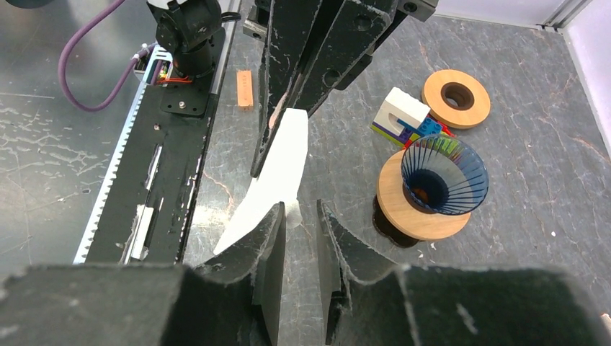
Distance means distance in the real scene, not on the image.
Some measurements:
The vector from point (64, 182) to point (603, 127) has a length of 91.9cm.
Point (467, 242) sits 46.3cm from the camera.
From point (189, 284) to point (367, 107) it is 54.1cm.
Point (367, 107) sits 54.6cm from the camera.
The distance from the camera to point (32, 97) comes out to 48.3cm.
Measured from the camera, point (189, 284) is 3.5cm away.
